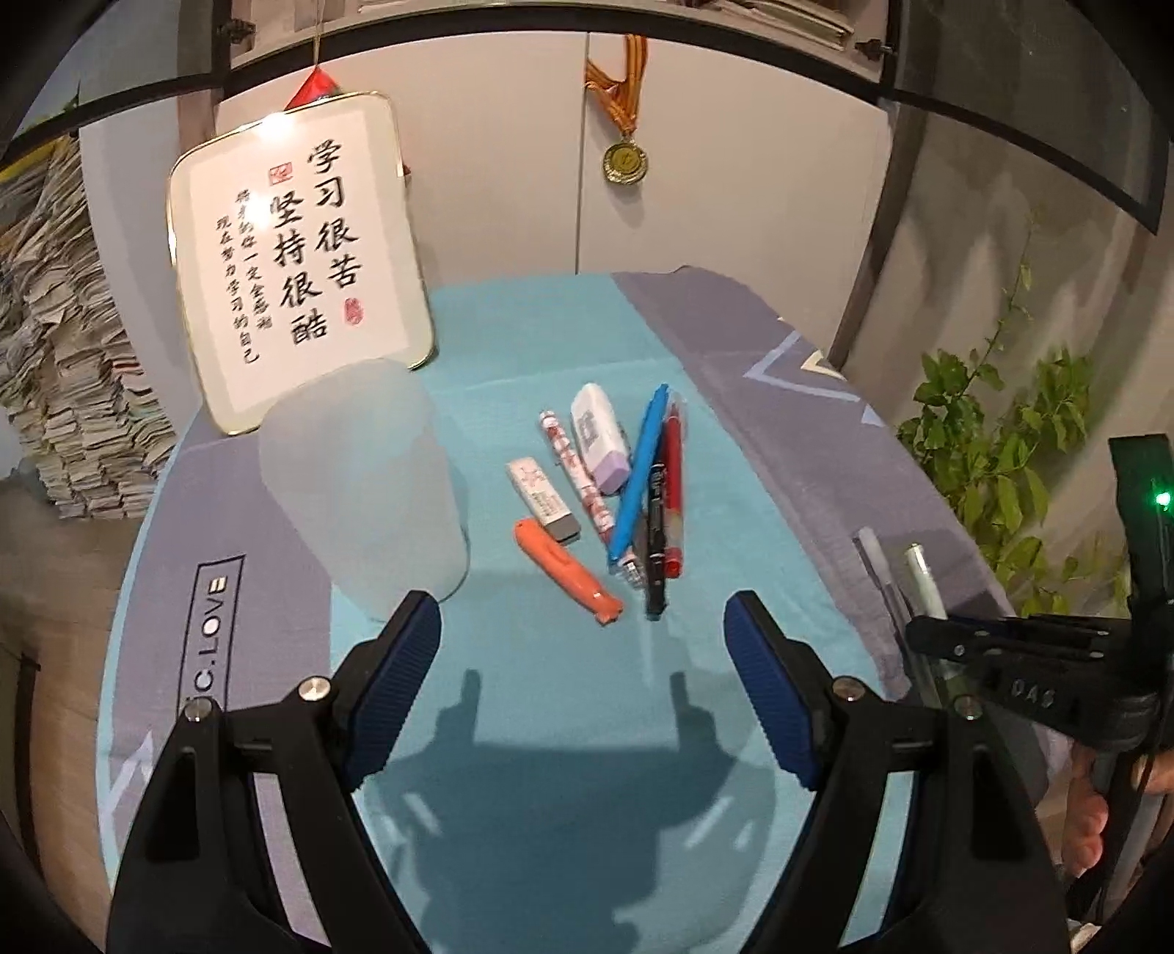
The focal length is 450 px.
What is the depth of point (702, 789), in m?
0.144
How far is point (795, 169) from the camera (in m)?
0.526
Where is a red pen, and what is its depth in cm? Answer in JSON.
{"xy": [673, 492], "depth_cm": 24.3}
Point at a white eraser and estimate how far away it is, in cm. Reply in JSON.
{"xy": [545, 500], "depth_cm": 23.2}
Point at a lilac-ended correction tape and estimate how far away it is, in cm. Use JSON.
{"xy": [602, 437], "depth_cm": 24.7}
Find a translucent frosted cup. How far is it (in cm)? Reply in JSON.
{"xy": [367, 485], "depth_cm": 13.3}
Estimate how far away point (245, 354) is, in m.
0.249
